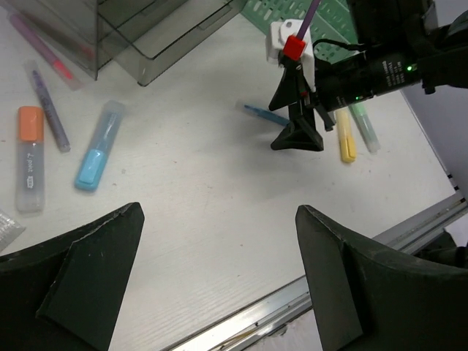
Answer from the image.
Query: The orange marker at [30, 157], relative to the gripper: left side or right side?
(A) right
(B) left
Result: (B)
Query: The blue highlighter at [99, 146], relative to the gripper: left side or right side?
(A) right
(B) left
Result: (B)
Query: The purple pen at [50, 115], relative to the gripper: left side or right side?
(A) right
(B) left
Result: (B)
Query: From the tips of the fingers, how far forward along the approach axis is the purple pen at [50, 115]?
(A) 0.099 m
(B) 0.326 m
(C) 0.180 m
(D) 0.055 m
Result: (C)
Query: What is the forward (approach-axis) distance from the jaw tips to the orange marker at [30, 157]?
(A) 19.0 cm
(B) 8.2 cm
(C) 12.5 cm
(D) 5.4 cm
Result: (C)
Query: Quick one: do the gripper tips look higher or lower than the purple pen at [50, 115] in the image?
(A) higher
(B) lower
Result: (B)
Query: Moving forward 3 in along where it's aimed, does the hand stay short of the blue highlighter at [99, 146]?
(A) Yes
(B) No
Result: (A)
